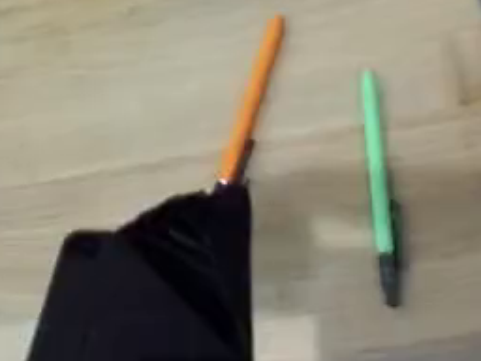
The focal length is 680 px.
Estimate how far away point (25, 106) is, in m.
0.470
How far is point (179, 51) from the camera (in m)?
0.456
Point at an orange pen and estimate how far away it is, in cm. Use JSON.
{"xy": [235, 153], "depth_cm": 43.5}
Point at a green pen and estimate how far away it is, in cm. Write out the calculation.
Position in the image: (369, 91)
Endpoints: (370, 70), (393, 307)
Size in the image = √((393 - 370)² + (307 - 70)²) = 238 px
Real size ≈ 14.6 cm
Distance = focal length · real size / size in the image = 680 · 14.6 / 238 = 41.7 cm
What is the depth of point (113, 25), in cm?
46.6
